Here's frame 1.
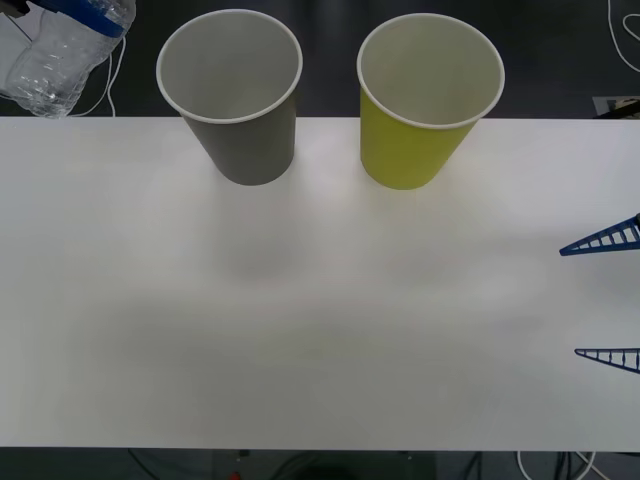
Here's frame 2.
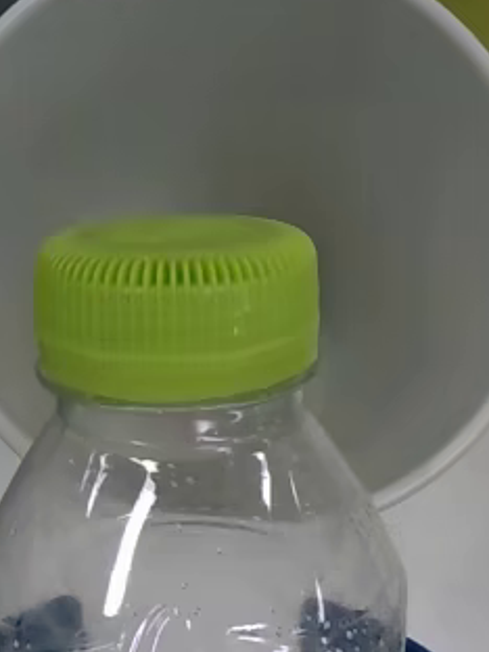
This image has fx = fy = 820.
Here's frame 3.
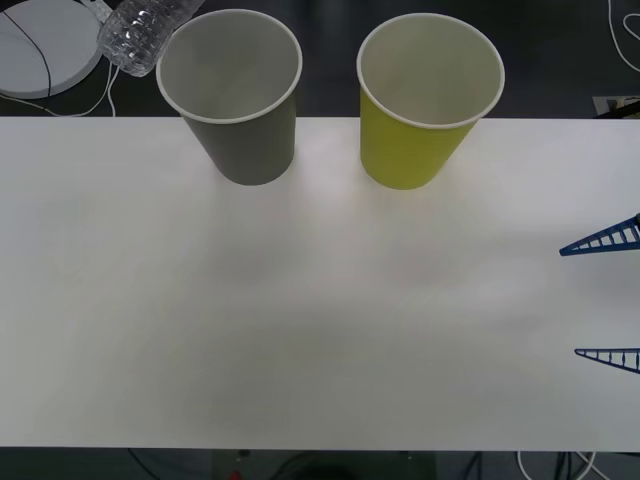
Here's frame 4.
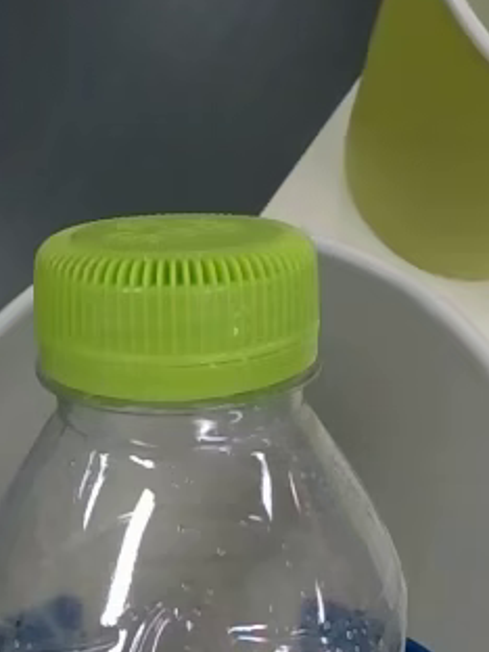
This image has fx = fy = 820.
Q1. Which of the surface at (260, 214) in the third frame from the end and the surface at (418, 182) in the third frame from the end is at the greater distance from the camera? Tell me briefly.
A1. The surface at (260, 214) in the third frame from the end, by depth.

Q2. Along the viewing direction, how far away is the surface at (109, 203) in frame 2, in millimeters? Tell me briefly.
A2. Roughly 423 mm.

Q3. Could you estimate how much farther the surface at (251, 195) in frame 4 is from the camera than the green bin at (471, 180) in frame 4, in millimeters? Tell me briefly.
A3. The surface at (251, 195) in frame 4 is 963 mm farther back.

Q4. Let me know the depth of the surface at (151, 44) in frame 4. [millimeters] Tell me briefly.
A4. Looks like 1363 mm.

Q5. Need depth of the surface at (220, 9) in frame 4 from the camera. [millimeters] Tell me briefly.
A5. It's 1389 mm away.

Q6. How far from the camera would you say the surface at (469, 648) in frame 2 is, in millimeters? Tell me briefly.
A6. 465 mm or so.

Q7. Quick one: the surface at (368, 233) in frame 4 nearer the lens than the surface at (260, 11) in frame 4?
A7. Yes

